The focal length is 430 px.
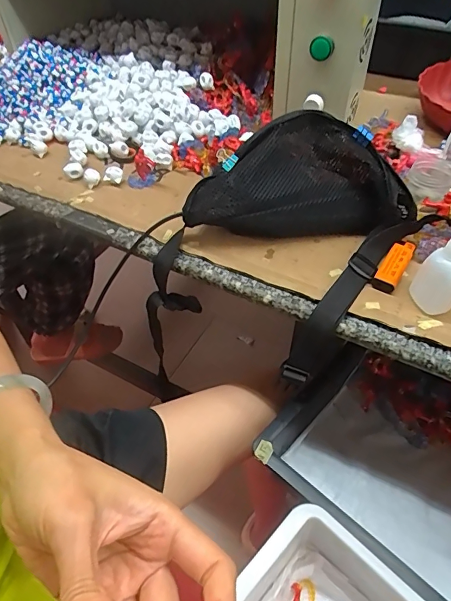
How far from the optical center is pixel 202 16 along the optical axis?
34.38 inches

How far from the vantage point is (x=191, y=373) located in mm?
1435

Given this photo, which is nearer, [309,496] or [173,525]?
[173,525]

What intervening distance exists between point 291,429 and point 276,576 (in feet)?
0.591

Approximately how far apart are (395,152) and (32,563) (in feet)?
2.076

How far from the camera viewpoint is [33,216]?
0.813 metres

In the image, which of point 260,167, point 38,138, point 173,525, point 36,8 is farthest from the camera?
point 36,8

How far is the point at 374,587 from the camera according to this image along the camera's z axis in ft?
1.501

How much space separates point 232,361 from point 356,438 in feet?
2.588

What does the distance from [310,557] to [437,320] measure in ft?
0.995

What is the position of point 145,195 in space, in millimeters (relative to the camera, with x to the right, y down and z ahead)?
(-110, -144, 587)

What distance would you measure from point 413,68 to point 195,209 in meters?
0.618

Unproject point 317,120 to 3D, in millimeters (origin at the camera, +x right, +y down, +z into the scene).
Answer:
(103, -201, 480)

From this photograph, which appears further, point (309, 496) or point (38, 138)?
point (38, 138)

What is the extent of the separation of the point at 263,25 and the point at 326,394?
585 mm

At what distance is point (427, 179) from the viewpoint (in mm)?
540

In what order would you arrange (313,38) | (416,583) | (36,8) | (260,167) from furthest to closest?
(36,8) > (313,38) > (260,167) > (416,583)

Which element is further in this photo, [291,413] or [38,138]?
[38,138]

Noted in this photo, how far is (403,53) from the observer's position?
0.803 m

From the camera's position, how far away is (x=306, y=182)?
0.493 metres

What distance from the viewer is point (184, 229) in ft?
1.680

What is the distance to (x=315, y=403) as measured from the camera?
64.0 cm

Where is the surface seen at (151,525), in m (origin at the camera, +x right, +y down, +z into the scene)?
(-0.037, 0.112, 0.214)
